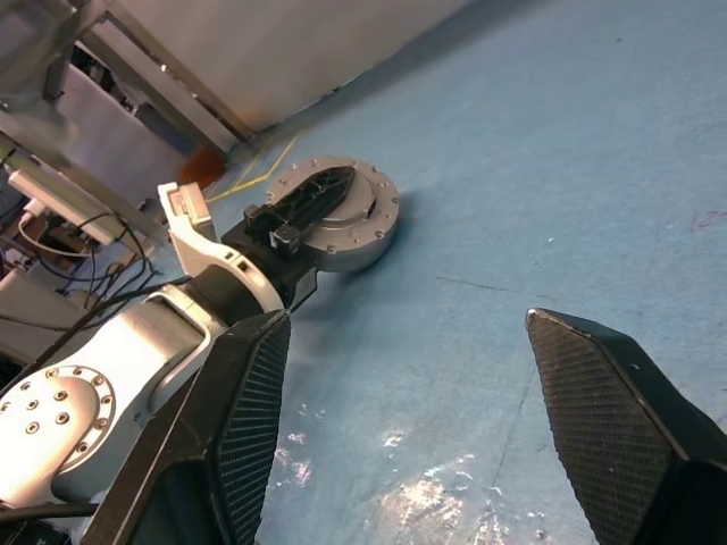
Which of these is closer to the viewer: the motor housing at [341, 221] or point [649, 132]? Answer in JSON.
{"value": "point [649, 132]"}
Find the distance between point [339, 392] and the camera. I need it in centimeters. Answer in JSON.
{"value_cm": 27.2}
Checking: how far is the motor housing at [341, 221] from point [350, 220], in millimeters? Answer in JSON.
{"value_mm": 7}
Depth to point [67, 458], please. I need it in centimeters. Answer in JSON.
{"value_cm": 19.3}
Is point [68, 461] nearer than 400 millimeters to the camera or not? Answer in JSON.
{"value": true}
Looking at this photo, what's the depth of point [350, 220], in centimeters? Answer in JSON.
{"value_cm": 31.1}
